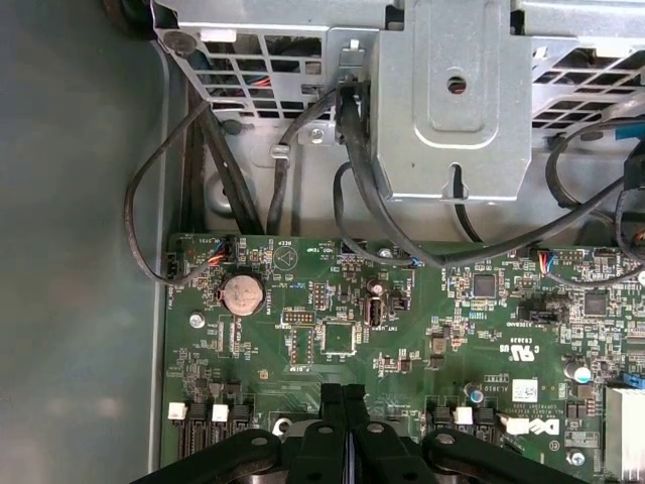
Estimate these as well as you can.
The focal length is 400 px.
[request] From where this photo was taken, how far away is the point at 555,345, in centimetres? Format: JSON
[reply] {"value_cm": 20.3}
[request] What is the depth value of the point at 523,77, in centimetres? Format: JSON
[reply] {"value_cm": 12.5}
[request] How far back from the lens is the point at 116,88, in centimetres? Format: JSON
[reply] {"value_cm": 15.3}
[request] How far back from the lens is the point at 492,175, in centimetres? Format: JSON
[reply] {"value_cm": 12.4}
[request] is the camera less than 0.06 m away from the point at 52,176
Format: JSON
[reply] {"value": false}
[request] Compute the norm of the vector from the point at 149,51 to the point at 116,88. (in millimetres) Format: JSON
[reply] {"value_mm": 39}
